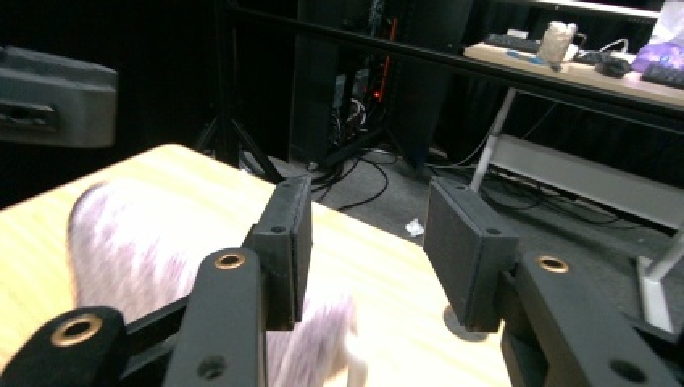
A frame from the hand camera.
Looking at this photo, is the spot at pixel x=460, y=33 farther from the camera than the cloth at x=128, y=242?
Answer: Yes.
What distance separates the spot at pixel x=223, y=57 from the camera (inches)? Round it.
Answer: 53
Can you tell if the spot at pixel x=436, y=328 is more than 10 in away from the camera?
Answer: Yes.
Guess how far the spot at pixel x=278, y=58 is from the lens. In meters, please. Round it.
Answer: 1.38
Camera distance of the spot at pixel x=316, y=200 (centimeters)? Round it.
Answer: 161
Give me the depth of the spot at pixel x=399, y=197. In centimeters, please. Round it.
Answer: 171
